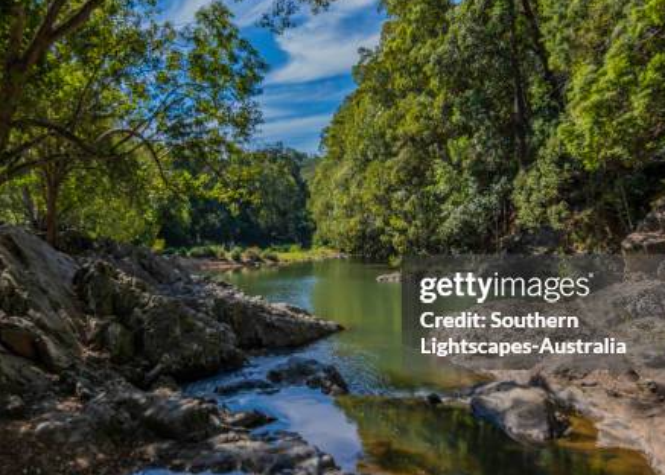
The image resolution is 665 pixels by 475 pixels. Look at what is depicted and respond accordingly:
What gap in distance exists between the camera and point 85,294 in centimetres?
1272

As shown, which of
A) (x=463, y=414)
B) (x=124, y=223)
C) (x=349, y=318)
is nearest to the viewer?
(x=463, y=414)

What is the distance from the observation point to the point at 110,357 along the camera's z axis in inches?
446

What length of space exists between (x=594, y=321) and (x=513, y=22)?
546 inches

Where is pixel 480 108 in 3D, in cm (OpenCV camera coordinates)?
(692, -606, 2422)

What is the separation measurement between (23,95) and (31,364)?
186 inches

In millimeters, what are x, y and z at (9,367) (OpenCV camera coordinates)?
(-5304, 2127, 8554)

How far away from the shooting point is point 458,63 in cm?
2308

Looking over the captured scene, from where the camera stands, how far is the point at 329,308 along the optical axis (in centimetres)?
2402

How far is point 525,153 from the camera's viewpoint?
73.8ft

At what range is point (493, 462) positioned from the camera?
26.6ft

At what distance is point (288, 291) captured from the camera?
30417 millimetres

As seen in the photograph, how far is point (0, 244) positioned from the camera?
11.3 metres

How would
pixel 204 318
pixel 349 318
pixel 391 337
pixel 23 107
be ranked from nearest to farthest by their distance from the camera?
pixel 23 107 < pixel 204 318 < pixel 391 337 < pixel 349 318

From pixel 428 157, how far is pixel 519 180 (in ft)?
28.1

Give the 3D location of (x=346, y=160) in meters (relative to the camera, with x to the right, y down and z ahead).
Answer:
(1.13, -6.48, 43.23)

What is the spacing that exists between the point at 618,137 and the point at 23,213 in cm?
2587

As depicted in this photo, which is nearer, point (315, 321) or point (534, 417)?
point (534, 417)

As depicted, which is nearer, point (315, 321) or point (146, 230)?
point (315, 321)

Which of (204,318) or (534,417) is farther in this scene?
(204,318)

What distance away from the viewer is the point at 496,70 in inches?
894

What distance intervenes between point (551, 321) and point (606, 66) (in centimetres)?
706

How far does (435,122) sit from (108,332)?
20564 mm
